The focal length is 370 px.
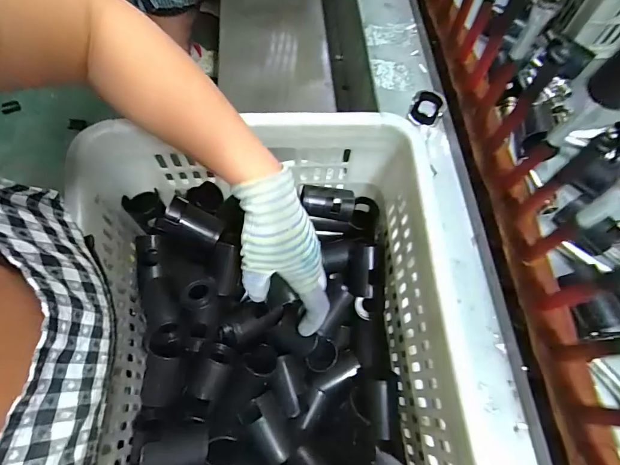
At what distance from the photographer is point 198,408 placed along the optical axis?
0.405m

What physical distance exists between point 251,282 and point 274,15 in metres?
0.820

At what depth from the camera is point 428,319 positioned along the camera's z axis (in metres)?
0.341

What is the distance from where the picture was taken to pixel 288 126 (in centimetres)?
37.8

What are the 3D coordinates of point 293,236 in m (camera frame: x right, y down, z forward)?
(-0.015, 0.004, 0.334)

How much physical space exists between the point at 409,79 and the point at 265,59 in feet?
1.939

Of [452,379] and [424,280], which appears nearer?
[452,379]

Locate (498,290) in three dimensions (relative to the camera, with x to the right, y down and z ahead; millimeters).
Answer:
(215, 67, 418)

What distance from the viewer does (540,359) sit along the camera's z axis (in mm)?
373

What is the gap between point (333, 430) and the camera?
1.432ft

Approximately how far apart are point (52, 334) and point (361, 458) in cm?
36.5

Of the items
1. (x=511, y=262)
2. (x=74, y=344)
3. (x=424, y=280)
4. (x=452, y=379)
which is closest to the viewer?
(x=74, y=344)

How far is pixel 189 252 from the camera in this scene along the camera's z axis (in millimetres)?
424

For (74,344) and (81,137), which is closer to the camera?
(74,344)

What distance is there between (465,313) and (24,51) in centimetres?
46.3

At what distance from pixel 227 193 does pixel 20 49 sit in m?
0.251

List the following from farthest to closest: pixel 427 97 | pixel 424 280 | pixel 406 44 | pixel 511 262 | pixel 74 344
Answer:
1. pixel 406 44
2. pixel 427 97
3. pixel 511 262
4. pixel 424 280
5. pixel 74 344

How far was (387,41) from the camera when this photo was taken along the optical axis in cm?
58.4

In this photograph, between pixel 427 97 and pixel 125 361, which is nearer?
pixel 125 361

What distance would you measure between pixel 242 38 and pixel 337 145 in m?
0.731

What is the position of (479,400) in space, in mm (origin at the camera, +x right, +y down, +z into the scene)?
(174, 172, 375)

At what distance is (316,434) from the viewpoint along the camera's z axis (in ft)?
1.425

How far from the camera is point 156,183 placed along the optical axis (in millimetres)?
448
